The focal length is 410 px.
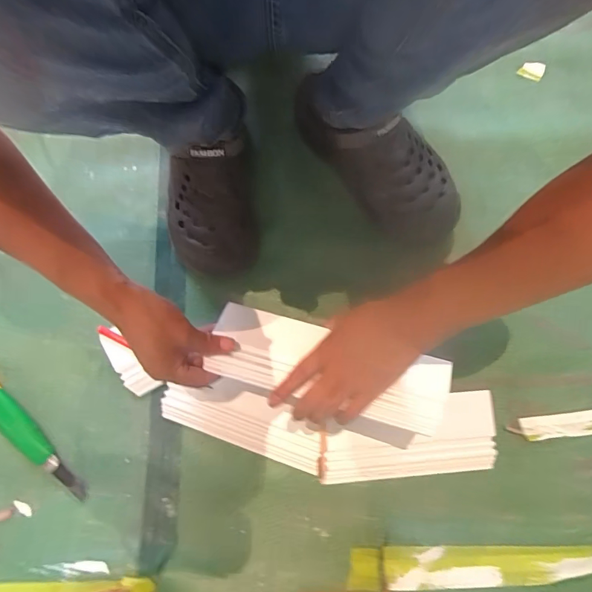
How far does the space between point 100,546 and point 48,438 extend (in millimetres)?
152

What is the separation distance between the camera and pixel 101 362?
0.570 metres

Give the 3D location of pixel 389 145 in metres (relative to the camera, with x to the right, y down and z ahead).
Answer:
(0.122, -0.193, 0.543)

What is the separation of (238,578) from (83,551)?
7.21 inches

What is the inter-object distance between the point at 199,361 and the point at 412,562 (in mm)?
337

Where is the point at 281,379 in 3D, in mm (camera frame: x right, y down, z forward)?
(-16, 93, 454)

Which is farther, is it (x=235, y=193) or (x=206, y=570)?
(x=235, y=193)

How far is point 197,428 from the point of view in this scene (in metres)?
0.535

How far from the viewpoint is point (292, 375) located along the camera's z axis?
0.448 m

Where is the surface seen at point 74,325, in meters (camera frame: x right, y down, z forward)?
(-0.312, 0.042, 0.592)

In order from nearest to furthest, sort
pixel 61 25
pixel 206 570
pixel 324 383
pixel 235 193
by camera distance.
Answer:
pixel 61 25 < pixel 324 383 < pixel 206 570 < pixel 235 193

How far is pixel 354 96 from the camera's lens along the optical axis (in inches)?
18.41

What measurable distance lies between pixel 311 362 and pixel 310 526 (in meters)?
0.226

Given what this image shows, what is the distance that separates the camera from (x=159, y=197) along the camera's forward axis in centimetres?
64.0

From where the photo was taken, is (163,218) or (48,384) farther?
(163,218)

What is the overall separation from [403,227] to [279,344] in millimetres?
230

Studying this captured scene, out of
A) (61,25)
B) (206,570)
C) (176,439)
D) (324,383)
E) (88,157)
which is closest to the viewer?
(61,25)

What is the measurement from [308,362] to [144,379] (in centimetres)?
24.0

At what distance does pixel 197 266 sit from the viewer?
595 mm

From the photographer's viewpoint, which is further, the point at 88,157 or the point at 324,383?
the point at 88,157

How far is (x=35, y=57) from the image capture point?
0.208 metres

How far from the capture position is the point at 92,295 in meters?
0.411

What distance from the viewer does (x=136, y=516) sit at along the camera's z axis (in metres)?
0.495
